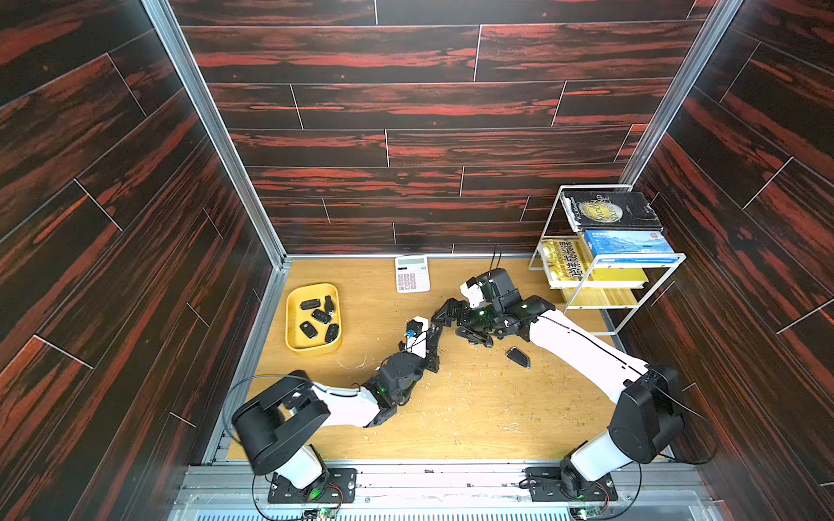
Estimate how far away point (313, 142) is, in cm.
90.3
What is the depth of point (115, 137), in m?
0.60
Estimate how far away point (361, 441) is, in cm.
81.9
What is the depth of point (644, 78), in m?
0.79
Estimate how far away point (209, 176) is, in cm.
86.2
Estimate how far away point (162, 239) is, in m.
0.70
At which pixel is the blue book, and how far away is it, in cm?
(599, 243), 77.9 cm
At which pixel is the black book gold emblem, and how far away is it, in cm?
(587, 210), 85.4 cm
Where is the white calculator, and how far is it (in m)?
(412, 272), 1.160 m
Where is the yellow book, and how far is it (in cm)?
(567, 259), 96.0 cm
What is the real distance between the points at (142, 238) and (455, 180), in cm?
80.2
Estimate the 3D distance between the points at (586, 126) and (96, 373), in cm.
122.1
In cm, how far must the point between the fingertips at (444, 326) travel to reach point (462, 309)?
11.0
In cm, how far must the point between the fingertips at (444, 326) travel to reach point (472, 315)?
11.8
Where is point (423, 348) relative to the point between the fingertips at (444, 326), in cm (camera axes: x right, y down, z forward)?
-5.5, 3.9, -9.8
